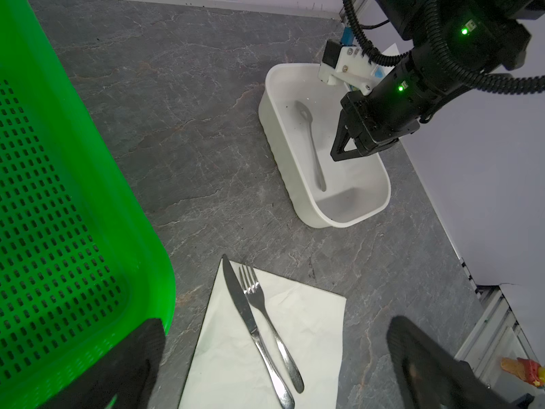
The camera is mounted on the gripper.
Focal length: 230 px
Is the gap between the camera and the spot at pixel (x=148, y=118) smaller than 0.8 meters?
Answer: yes
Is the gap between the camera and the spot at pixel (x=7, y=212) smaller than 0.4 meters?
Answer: yes
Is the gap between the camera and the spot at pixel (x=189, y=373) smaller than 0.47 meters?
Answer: yes
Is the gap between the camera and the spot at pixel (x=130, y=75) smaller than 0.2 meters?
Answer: no
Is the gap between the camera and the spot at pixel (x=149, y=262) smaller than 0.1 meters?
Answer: no
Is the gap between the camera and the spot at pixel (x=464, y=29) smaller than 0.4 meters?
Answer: yes
